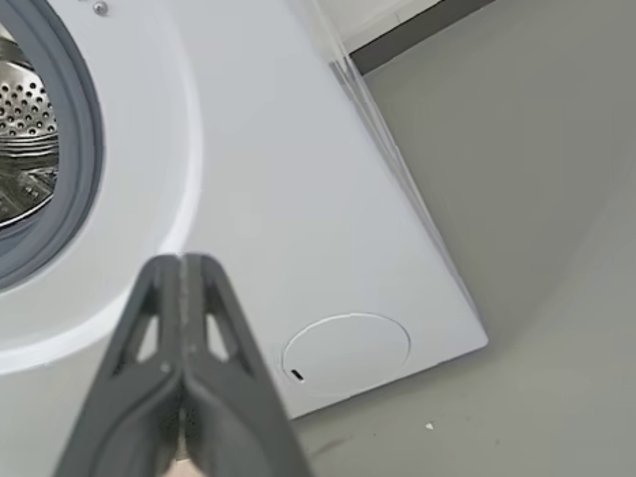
Range to the surface at x=106, y=130?
Options: 46.5 cm | 96.9 cm | 22.3 cm
46.5 cm
Along the viewing direction, how far away is the surface at x=354, y=473?
Options: 15.9 cm | 32.5 cm | 135.8 cm | 66.4 cm
66.4 cm
From the surface at x=55, y=42, how far is the surface at x=229, y=17?
Options: 90.5 cm | 23.1 cm | 11.7 cm | 45.7 cm
11.7 cm
Which lies at a shorter distance from the camera: the surface at x=347, y=451 or the surface at x=86, y=165?
Options: the surface at x=86, y=165 | the surface at x=347, y=451
the surface at x=86, y=165
Please tell me the depth of the surface at x=79, y=263 as seen from the camera.
Options: 53.4 cm | 90.4 cm
53.4 cm
Where along the depth axis is the surface at x=229, y=17, counting from the camera?
Options: 186.0 cm | 40.7 cm | 87.1 cm
40.7 cm
